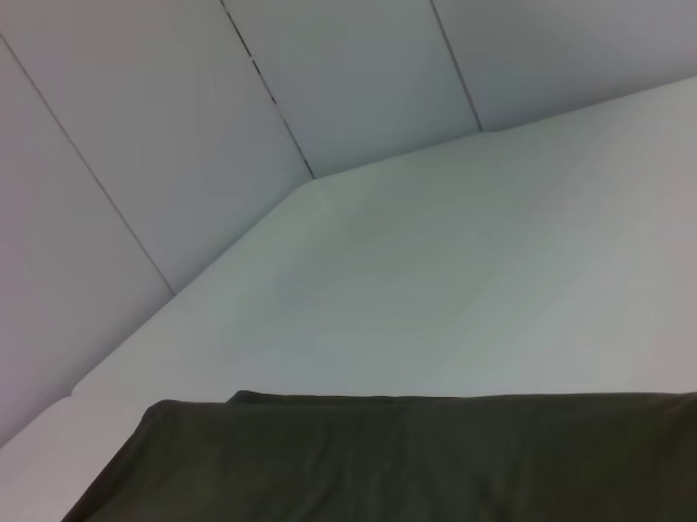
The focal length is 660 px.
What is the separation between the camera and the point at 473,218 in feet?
2.377

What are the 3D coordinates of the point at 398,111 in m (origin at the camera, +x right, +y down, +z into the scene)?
(0.067, -0.237, 1.031)

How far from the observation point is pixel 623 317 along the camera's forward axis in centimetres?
45.8

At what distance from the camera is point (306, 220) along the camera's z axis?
1011mm

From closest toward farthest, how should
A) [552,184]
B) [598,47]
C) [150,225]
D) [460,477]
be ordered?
[460,477] < [552,184] < [598,47] < [150,225]

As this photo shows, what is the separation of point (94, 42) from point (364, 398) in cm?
69.7

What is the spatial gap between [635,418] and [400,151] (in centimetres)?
75.9

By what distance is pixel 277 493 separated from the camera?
0.466 meters

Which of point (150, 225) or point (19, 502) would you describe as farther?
point (150, 225)

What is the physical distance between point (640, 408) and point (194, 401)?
42.6 cm

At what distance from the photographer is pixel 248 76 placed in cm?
112.8

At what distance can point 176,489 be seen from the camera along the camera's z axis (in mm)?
530

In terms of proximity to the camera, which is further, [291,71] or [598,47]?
[291,71]

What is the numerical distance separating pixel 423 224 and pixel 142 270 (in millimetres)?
446

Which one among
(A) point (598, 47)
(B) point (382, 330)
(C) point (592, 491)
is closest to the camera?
(C) point (592, 491)

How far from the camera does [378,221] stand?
2.810 ft

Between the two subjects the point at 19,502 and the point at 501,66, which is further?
the point at 501,66

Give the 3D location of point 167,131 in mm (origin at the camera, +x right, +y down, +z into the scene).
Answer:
(-286, -202, 1011)

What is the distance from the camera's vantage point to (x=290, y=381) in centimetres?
59.6

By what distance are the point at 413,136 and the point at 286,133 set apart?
0.259m

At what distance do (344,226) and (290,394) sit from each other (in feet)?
1.205

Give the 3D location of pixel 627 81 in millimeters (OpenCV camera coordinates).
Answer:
(337, -226, 824)

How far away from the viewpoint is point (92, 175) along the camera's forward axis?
0.924 m
